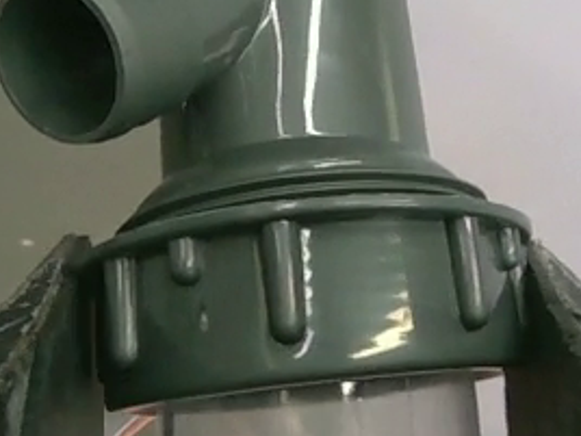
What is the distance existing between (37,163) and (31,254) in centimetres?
6.6

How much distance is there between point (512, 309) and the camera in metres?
0.117

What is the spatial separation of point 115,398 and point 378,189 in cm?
4.5

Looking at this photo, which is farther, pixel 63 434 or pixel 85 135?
pixel 85 135

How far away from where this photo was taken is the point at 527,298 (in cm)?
11.7

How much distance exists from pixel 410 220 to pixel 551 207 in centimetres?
62.0

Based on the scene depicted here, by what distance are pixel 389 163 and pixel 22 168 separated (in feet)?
1.698

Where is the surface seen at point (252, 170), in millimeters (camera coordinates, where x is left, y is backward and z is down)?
(5, -124, -7)

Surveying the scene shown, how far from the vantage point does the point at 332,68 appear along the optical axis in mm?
128

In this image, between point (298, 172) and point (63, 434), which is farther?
point (298, 172)

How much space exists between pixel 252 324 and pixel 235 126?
3.1 centimetres

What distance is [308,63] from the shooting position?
0.418 feet

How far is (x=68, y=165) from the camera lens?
631 mm

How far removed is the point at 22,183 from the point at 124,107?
512 mm

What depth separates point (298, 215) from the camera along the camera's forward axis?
0.118m

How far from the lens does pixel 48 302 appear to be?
10.8cm

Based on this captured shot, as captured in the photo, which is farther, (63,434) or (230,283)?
(230,283)

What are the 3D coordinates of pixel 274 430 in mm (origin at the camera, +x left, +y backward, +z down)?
(2, -122, 29)

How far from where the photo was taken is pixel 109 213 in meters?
0.651

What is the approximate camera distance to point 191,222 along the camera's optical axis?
0.118 metres

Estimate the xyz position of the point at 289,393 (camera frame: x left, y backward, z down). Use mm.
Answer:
(0, -121, 24)
